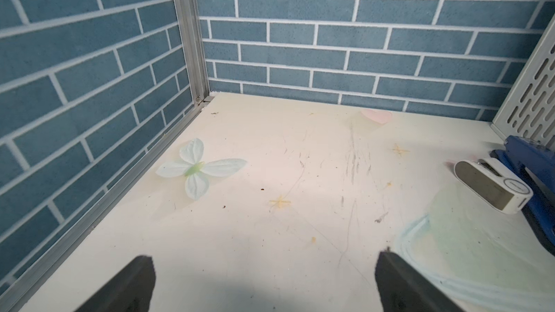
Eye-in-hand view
> The small white gadget: still ahead of the fingertips after they advance 6 centimetres in the direction they face?
yep
> Is the gripper to the left of the small white gadget in the image?
yep
